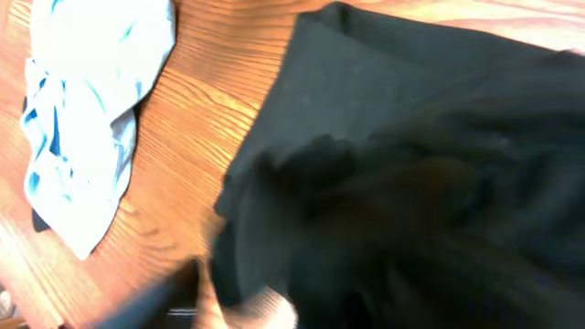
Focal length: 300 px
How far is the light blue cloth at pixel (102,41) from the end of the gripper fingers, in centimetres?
36.1 centimetres.
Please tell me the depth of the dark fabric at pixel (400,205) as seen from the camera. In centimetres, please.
18.7 centimetres.
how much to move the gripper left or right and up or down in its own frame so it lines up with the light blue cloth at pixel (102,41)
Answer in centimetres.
Left 21.3 centimetres, up 5.9 centimetres.
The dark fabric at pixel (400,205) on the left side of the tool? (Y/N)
N.
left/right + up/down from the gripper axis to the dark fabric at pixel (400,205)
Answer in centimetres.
Right 7.0 centimetres, down 3.1 centimetres.
